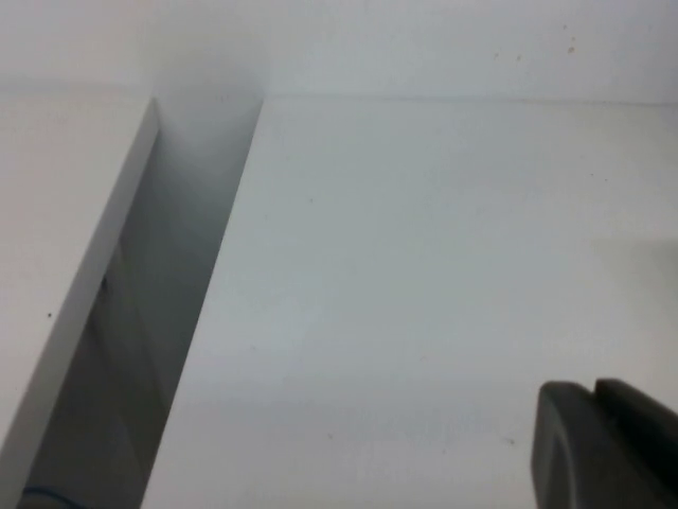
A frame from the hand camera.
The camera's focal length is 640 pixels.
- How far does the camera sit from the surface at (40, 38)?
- 22.9 inches.
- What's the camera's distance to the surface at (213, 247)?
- I'd say 28.8 inches.
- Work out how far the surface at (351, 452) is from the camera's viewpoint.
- It's roughly 12.4 inches from the lens.
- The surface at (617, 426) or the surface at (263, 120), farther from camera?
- It would be the surface at (263, 120).
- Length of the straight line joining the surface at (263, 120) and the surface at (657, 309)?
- Just about 14.2 inches.
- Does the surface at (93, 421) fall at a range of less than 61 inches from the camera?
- Yep
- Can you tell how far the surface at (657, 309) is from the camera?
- 15.6 inches from the camera.
